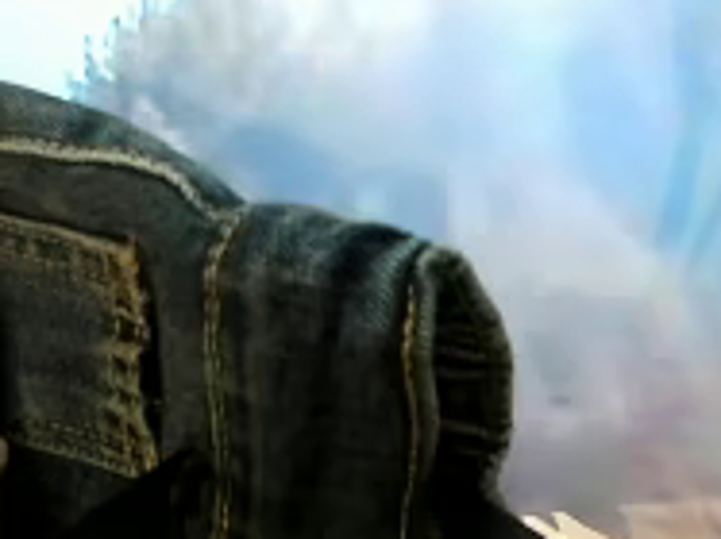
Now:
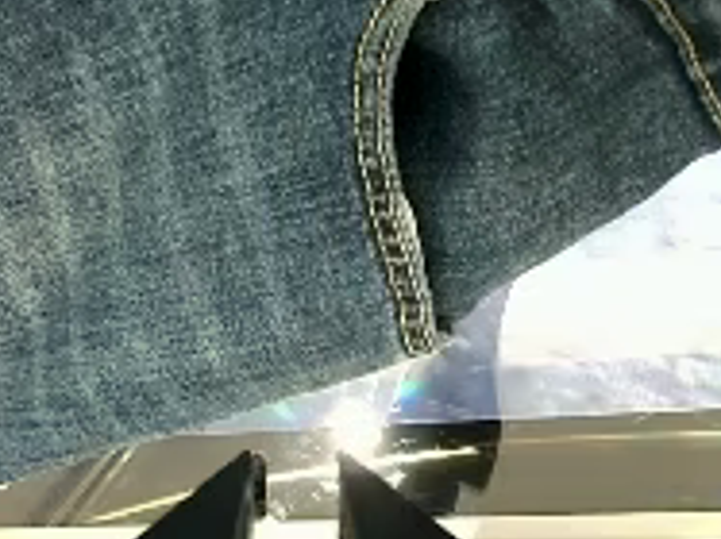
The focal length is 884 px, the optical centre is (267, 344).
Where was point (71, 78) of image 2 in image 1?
out of view
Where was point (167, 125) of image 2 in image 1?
out of view
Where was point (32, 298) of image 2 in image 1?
out of view
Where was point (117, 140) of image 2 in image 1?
out of view
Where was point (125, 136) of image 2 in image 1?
out of view
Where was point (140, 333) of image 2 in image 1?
out of view
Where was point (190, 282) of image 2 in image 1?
out of view
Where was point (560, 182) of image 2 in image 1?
out of view
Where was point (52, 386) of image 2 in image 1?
out of view
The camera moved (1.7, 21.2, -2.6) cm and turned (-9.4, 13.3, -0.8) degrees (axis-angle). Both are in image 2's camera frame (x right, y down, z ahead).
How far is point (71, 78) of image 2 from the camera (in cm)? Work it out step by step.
Match in image 1: out of view, so can't triangulate
Estimated depth ≈ 24.7 cm
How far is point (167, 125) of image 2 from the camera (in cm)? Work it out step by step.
Match in image 1: out of view, so can't triangulate
Estimated depth ≈ 24.2 cm
